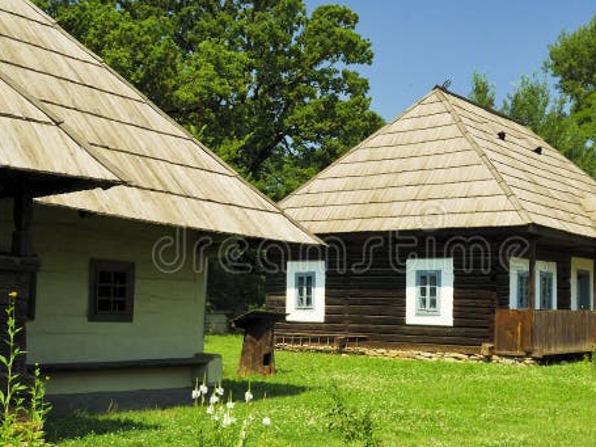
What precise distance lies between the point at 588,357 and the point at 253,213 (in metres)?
12.1

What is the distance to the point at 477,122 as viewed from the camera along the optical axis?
24.1 meters

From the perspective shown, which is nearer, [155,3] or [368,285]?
[368,285]

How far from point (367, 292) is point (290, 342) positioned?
2648 mm

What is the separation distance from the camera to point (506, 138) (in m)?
24.5

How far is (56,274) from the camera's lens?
10.7m

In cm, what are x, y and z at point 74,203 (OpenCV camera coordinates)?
(-254, -22, 963)

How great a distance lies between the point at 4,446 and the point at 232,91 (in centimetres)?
2952

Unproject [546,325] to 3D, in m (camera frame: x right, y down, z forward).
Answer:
(5.62, 2.31, 18.39)

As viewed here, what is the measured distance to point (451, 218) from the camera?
19501mm

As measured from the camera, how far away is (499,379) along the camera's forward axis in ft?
48.5

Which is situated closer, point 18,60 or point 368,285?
point 18,60

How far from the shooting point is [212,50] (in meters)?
32.1

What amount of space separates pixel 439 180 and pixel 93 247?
11.8m

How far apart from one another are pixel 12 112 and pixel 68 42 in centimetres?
520

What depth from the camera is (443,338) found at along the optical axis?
19.7 metres

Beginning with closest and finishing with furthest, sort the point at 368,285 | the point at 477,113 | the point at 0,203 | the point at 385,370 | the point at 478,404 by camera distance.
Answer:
1. the point at 0,203
2. the point at 478,404
3. the point at 385,370
4. the point at 368,285
5. the point at 477,113

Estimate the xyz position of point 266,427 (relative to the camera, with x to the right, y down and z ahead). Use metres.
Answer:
(-0.32, 2.12, 8.60)

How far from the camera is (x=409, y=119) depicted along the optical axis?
2422 centimetres

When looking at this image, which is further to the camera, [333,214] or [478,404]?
[333,214]

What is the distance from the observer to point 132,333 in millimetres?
11510

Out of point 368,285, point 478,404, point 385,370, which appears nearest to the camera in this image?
point 478,404

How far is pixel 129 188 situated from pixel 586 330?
13.5m
